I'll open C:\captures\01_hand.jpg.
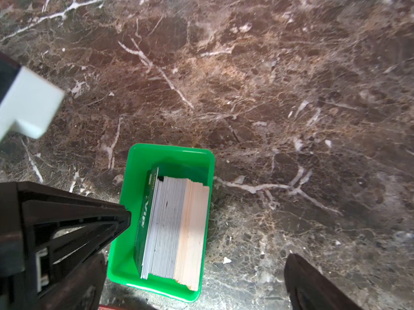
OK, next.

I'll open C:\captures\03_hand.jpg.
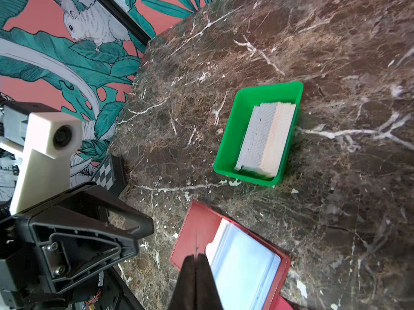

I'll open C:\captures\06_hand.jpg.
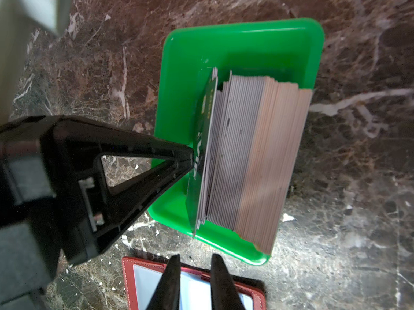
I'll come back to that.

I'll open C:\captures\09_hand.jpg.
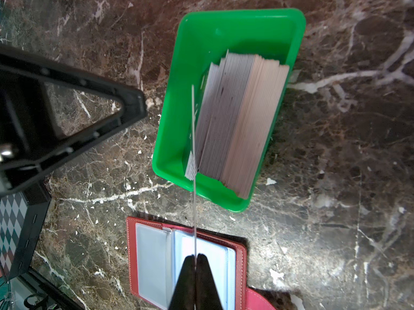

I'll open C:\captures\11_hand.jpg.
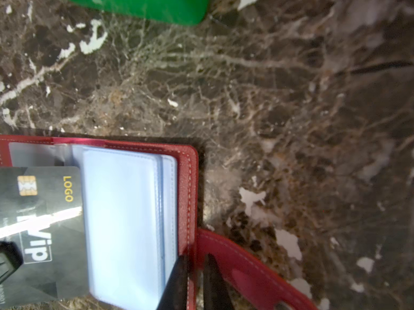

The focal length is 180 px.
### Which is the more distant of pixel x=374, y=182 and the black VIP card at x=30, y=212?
The black VIP card at x=30, y=212.

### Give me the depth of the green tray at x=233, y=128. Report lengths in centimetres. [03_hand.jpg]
28.7 centimeters.

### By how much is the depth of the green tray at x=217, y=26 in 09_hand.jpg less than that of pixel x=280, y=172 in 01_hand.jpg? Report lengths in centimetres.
6.2 centimeters.

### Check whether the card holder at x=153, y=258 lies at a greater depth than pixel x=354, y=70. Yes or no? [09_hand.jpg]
Yes.

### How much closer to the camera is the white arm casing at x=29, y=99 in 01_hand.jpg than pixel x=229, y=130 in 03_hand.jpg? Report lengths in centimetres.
19.7 centimeters.

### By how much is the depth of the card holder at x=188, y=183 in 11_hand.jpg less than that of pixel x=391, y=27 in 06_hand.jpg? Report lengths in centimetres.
2.8 centimeters.

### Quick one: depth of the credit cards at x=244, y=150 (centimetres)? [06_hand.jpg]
10.5 centimeters.

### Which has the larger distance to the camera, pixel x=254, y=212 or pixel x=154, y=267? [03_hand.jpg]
Pixel x=154, y=267.

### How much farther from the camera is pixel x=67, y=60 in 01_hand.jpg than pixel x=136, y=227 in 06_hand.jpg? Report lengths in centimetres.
8.7 centimeters.

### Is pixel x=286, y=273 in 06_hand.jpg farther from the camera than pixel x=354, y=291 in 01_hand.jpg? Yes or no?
No.

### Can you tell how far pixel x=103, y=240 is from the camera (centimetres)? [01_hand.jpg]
14.2 centimeters.

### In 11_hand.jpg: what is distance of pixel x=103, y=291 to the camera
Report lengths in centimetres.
10.8 centimeters.

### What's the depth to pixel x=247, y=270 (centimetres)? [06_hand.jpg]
15.7 centimeters.

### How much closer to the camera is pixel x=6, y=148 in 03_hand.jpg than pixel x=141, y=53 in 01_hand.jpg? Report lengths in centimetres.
14.3 centimeters.

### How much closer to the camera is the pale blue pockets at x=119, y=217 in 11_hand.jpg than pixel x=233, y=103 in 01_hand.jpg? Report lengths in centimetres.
14.0 centimeters.

